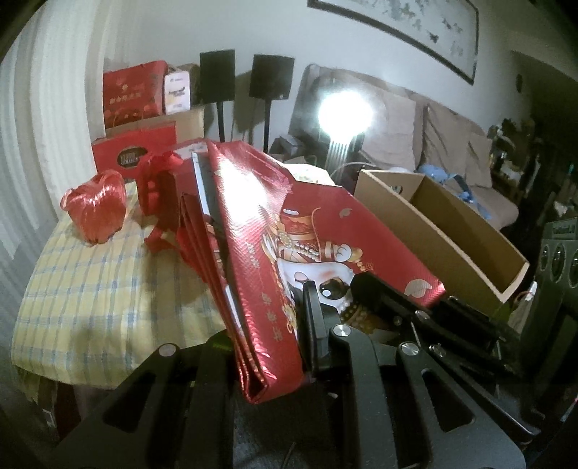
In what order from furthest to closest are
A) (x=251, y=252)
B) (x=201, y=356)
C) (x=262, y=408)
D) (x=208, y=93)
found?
(x=208, y=93) > (x=262, y=408) > (x=251, y=252) > (x=201, y=356)

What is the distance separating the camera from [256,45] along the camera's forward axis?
0.828 meters

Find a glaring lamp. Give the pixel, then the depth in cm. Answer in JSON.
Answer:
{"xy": [344, 115], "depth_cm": 66.1}

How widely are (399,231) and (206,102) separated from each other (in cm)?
81.8

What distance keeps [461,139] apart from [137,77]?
6.192 ft

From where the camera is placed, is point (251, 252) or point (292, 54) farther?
point (292, 54)

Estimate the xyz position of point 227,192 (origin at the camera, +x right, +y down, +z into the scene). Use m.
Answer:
(-0.028, -0.019, 0.101)

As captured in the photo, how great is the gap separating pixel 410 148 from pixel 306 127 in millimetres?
605

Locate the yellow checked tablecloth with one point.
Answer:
(89, 288)

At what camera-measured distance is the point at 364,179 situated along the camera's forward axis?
1.486 feet

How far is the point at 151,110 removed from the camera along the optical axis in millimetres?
570

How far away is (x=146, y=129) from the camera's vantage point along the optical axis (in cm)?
54.8

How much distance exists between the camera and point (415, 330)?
0.082 m

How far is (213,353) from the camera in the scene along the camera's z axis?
0.067 metres

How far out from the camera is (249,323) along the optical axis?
0.227ft

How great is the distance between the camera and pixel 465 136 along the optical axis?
114.4 cm

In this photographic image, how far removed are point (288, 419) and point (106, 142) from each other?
0.812 meters

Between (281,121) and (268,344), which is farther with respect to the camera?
(281,121)

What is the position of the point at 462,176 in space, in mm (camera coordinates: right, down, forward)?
(1316, -416, 1246)
